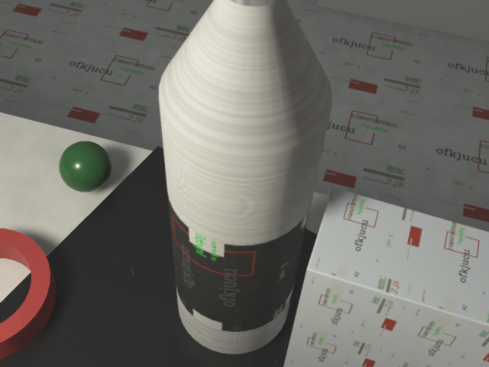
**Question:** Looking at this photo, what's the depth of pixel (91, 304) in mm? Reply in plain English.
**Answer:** About 500 millimetres from the camera.

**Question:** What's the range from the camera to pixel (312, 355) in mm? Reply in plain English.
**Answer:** Approximately 425 millimetres.

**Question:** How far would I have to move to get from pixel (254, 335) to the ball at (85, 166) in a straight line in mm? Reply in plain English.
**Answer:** The distance is about 203 millimetres.

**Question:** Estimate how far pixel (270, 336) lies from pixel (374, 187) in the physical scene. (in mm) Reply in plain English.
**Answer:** Around 1162 millimetres, point to point.

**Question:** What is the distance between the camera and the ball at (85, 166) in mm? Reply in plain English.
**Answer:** Roughly 536 millimetres from the viewpoint.

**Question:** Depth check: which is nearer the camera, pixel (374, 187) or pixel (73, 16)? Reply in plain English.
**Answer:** Pixel (374, 187) sits closer.

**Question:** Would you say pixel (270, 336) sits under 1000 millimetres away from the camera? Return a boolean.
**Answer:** True

